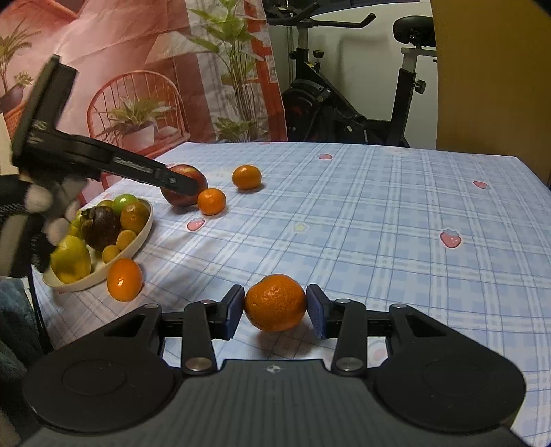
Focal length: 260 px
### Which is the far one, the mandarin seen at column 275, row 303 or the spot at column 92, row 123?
The spot at column 92, row 123

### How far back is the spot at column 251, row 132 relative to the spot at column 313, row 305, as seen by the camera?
1064 millimetres

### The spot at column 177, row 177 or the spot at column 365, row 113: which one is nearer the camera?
The spot at column 177, row 177

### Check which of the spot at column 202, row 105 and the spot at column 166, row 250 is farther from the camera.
The spot at column 202, row 105

